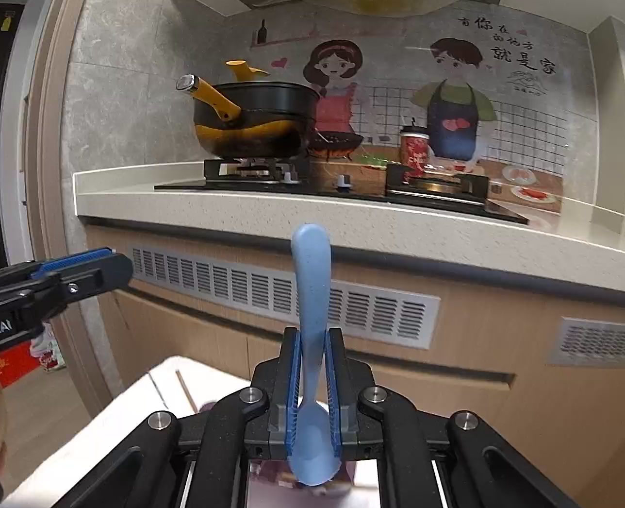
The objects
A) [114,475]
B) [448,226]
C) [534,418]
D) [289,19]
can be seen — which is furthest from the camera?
[289,19]

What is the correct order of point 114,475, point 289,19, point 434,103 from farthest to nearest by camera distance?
1. point 289,19
2. point 434,103
3. point 114,475

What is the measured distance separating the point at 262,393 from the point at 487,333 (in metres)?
0.373

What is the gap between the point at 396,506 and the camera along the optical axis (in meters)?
0.042

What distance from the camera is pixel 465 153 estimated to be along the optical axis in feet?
2.545

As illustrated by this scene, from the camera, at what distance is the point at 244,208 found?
0.395m

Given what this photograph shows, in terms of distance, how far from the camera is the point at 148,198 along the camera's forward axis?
1.493 feet

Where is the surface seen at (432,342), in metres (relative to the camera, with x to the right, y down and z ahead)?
(0.166, 0.122, 0.377)

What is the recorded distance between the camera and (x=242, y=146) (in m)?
0.604

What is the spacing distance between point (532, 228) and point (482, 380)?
239 mm

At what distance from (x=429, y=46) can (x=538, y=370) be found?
0.904m

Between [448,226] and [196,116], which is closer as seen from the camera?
[448,226]

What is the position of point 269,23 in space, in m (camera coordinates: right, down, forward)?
(-0.160, -0.851, 0.853)

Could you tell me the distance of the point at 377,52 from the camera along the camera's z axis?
776 mm

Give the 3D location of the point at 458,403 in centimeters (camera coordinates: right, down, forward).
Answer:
(22.8, 23.3, 38.4)

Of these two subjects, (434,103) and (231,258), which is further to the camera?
(434,103)

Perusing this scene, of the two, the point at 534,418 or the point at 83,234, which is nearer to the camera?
the point at 534,418

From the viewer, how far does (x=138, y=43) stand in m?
0.597

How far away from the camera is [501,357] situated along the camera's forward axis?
0.345 meters

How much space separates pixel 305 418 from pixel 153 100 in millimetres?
945

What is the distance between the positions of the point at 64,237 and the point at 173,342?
15.11 inches

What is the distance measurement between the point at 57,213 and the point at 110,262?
630mm

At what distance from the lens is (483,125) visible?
0.731 meters
